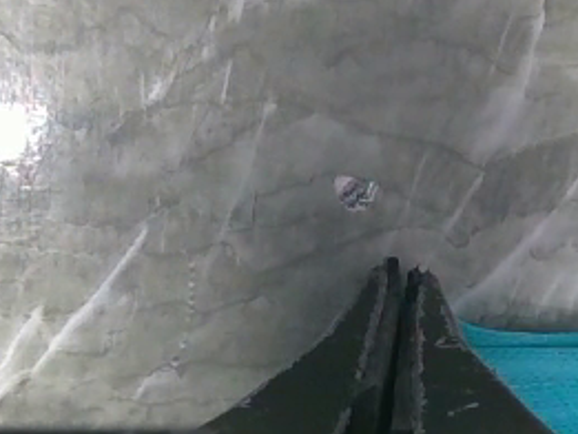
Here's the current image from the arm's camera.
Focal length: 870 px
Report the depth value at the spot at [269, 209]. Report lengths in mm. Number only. 144
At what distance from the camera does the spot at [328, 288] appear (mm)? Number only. 152
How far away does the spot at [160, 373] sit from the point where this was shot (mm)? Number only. 156
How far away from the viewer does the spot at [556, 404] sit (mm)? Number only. 160
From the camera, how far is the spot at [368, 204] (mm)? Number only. 145
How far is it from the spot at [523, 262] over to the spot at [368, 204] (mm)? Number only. 32
